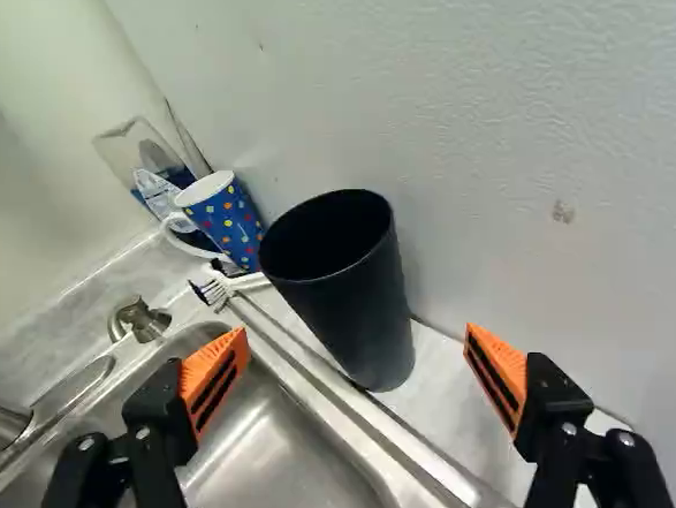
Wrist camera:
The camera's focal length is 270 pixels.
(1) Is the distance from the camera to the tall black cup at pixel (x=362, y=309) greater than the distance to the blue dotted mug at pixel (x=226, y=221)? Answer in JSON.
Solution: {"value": false}
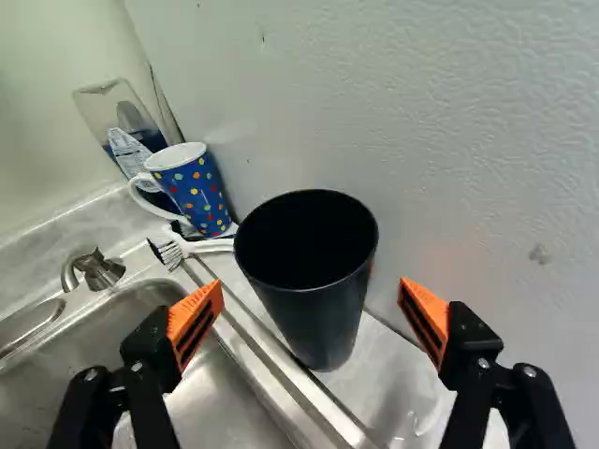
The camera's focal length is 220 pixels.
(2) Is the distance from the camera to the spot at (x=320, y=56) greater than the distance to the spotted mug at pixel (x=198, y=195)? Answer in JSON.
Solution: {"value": false}
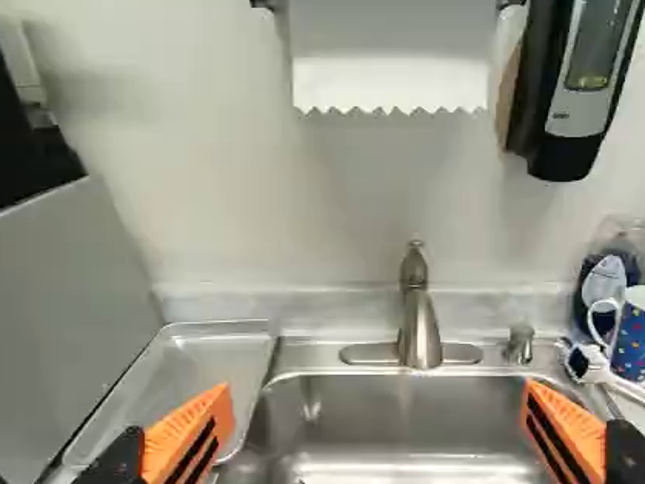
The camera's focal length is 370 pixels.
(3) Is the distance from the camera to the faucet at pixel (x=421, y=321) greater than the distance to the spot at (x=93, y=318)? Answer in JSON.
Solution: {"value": false}
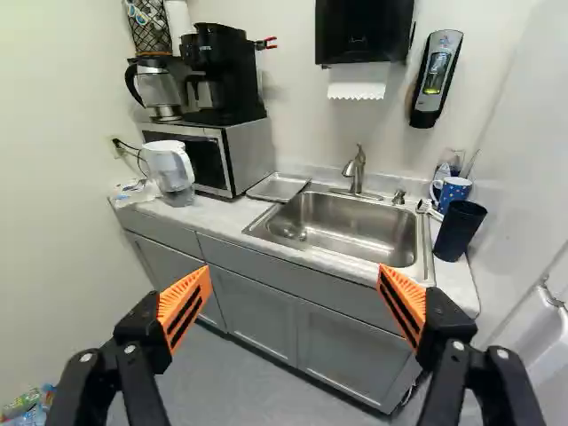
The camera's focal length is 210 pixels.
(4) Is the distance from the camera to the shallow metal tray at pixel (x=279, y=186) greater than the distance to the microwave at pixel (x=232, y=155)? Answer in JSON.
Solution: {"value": true}
